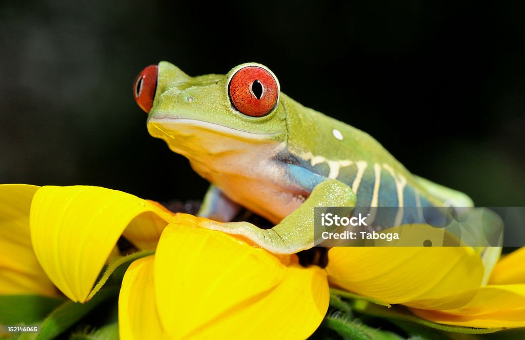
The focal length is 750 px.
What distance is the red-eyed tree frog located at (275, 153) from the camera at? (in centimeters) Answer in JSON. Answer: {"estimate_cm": 11.6}
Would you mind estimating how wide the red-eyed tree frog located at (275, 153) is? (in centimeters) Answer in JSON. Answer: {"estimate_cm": 2.2}
